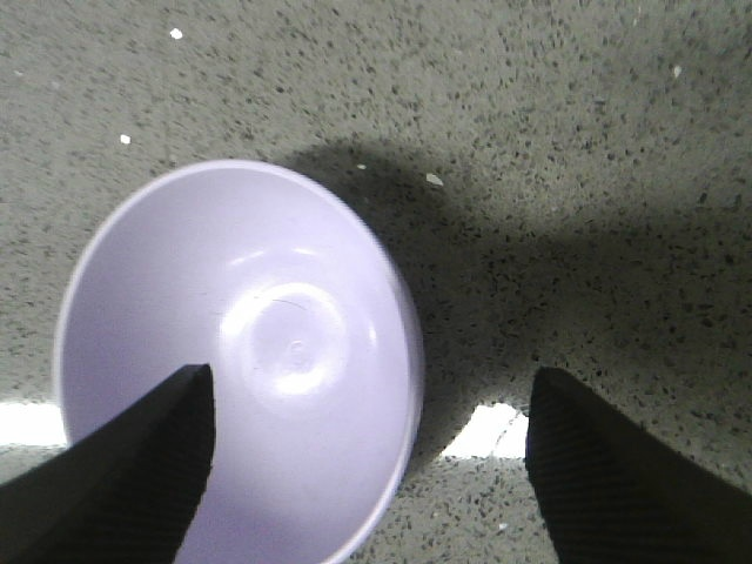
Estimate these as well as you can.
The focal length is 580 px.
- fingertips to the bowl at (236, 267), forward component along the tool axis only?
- 0.100 metres.
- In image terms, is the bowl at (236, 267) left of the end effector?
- Yes.
